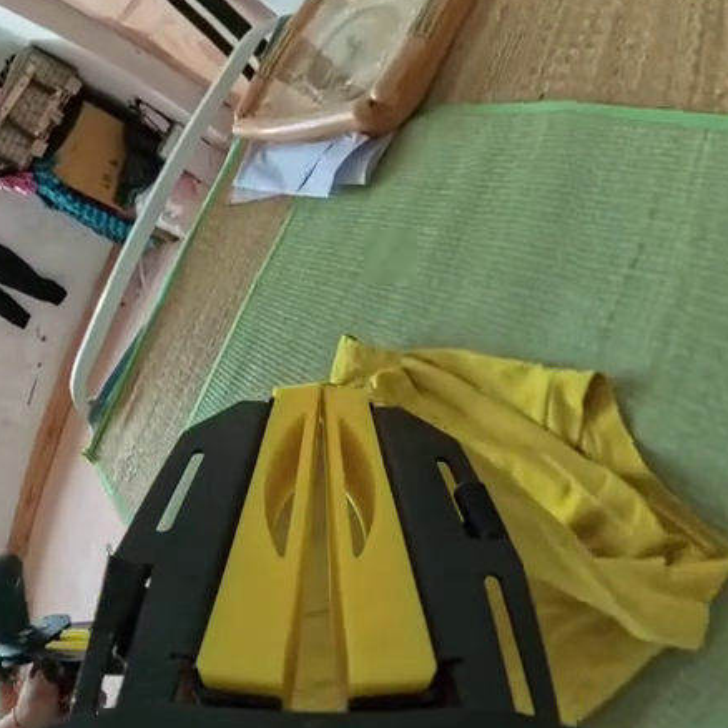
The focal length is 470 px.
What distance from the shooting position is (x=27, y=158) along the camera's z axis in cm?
148.0

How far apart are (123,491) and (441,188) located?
656 millimetres

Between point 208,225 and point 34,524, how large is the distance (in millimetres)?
2877

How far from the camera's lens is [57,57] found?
1413 millimetres

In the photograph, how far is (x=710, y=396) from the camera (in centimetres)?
26.7

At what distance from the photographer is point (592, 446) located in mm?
301

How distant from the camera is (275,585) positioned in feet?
0.226

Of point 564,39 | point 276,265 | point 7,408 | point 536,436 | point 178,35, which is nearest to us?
point 536,436

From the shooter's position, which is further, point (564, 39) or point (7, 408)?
point (7, 408)

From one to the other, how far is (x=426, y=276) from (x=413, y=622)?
40.2 cm

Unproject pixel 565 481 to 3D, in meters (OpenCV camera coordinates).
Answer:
(0.138, 0.077, 0.298)

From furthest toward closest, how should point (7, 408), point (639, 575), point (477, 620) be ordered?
point (7, 408) > point (639, 575) > point (477, 620)

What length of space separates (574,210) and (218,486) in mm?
382

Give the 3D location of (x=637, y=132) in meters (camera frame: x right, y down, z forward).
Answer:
(0.237, -0.201, 0.343)

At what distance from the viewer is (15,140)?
142.2 centimetres

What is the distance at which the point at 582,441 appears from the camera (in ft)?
1.006

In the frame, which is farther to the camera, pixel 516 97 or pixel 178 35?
pixel 178 35

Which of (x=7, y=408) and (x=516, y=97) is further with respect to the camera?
(x=7, y=408)

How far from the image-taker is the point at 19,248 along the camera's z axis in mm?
2081

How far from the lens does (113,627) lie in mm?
59

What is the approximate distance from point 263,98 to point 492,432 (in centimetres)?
63.5

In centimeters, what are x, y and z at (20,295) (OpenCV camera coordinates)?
(-188.8, -41.8, 216.1)

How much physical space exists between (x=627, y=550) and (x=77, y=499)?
264.2 centimetres
